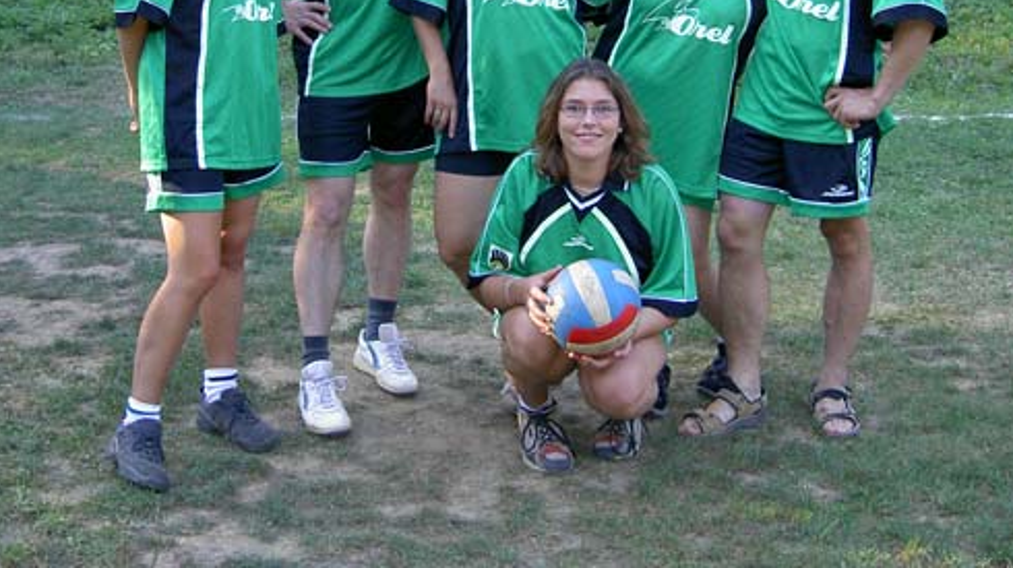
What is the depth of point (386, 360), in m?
4.10
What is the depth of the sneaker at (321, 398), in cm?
391.0
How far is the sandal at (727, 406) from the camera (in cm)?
378.0
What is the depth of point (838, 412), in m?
3.83
